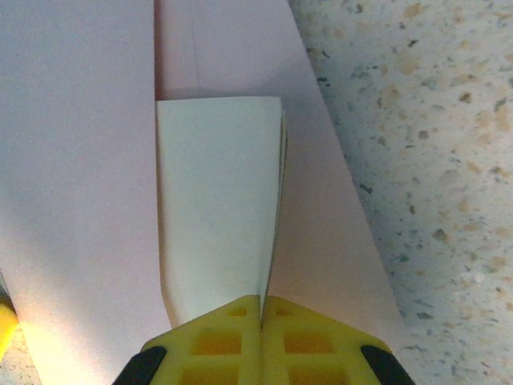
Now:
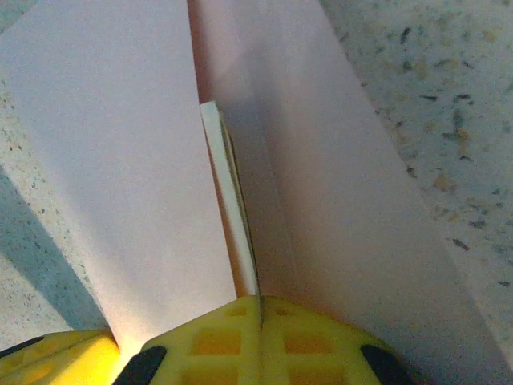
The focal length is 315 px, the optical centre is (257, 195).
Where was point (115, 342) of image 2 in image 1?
[12, 310]
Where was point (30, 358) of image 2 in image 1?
out of view
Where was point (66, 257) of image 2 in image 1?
out of view
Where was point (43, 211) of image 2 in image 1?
out of view
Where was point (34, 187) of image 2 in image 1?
out of view
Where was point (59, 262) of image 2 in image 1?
out of view
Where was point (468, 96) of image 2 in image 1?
[326, 79]
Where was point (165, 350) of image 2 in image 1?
on the gripper
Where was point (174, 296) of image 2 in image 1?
[79, 255]
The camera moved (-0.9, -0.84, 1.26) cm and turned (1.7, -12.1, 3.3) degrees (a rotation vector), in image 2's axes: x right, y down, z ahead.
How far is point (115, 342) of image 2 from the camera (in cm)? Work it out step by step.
In image 1: (12, 310)
Lens distortion: small
With the camera's turn undone = (12, 310) rotated by (-1.7, 12.1, -3.3) degrees = (109, 316)
Disparity in y = 316 - 342 = -26 px
Pixels from centre = 316 - 195 = 121 px
Depth = (focal length * move down - pixels from centre * move ahead) / disparity = (315 * (-0.84) - 121 * 1.26) / (-26) = (-264.6 - 152.46) / (-26) = -417.06 / (-26) = 16.0 cm
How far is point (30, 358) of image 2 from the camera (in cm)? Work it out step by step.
In image 1: out of view, so can't triangulate
Depth ~ 14.8 cm
